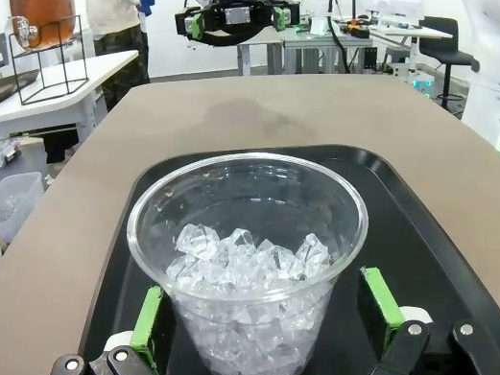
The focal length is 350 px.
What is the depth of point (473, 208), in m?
0.305
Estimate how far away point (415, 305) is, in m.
0.214
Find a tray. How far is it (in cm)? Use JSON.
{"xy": [408, 246], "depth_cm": 26.4}
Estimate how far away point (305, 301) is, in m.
0.121
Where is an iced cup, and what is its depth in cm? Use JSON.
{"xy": [254, 339], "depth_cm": 12.6}
